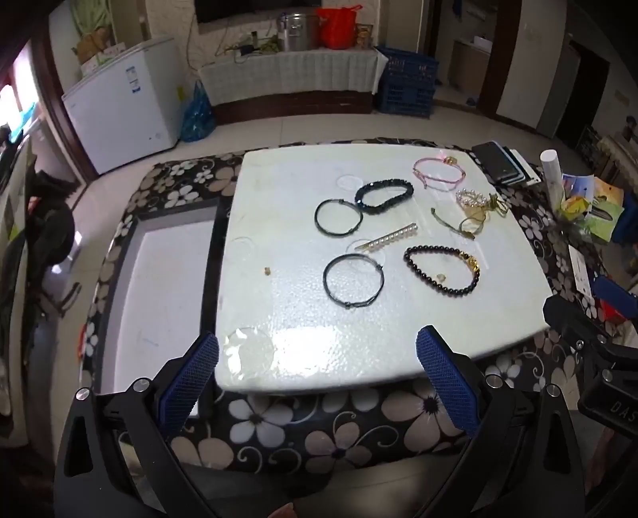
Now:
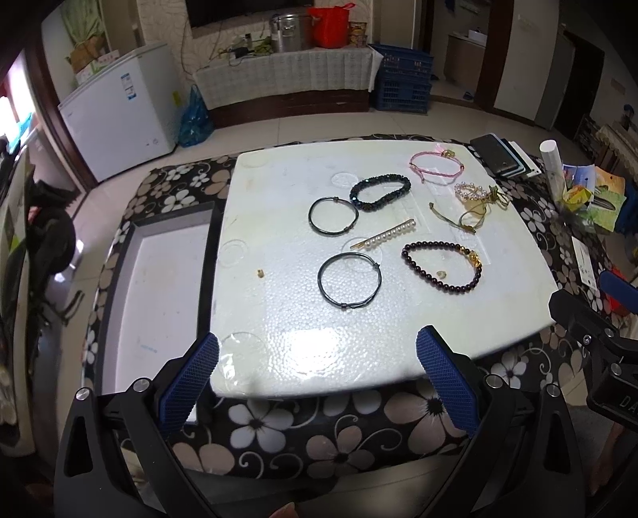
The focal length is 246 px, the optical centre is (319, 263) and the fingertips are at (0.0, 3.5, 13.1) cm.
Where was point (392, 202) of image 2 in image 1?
[395, 206]
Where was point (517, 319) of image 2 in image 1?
[513, 322]
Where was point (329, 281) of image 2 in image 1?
[334, 280]
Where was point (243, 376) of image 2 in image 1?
[248, 371]
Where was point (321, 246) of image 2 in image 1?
[327, 247]
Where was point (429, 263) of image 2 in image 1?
[430, 266]
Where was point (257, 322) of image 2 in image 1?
[264, 318]
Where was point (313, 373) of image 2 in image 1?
[317, 369]
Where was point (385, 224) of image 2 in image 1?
[389, 228]
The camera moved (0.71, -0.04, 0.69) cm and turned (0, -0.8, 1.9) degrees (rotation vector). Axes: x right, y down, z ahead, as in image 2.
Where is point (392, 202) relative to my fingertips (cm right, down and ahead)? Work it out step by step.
Match in image 1: (395, 206)
Lens distortion: small
Without the rotation = (395, 206) rotated by (0, 0.8, -1.9) degrees = (397, 203)
Shift in x = 397 - 392 = 5 px, too small to triangulate
Depth by eye ~ 22.9 cm
Right of the camera ~ 7.2 cm
Down from the camera ~ -6.0 cm
From the fingertips = (right, down, depth) - fingertips = (7.2, -6.0, 22.9) - (0.0, 3.5, 13.1) = (7.2, -9.5, 9.8) cm
Between the fingers? no
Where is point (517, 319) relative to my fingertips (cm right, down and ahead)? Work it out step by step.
Match in image 1: (513, 322)
Lens distortion: too large to triangulate
Depth by eye ~ 15.7 cm
Right of the camera ~ 17.2 cm
Down from the camera ~ 4.8 cm
From the fingertips = (right, down, depth) - fingertips = (17.2, 4.8, 15.7) - (0.0, 3.5, 13.1) = (17.2, 1.3, 2.6) cm
Between the fingers? no
